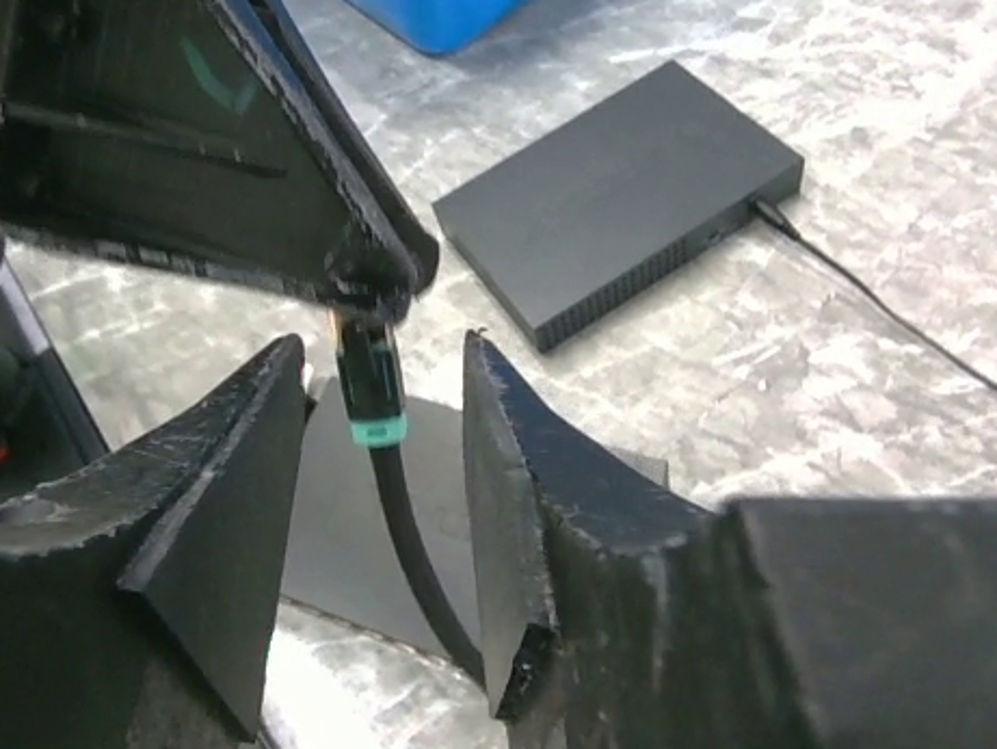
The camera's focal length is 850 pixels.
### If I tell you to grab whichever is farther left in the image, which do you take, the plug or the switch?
The plug.

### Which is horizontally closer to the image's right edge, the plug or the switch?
The switch.

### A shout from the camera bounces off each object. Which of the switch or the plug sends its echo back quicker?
The plug.

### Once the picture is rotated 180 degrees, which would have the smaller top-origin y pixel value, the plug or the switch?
The plug.

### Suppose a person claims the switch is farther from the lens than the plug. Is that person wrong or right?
Right.

